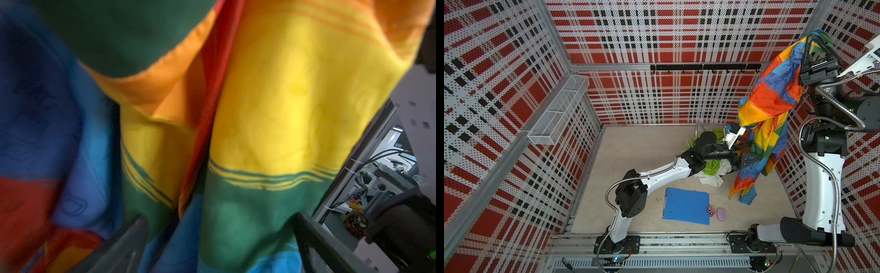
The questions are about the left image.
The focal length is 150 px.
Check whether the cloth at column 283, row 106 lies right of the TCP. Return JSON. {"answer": true}
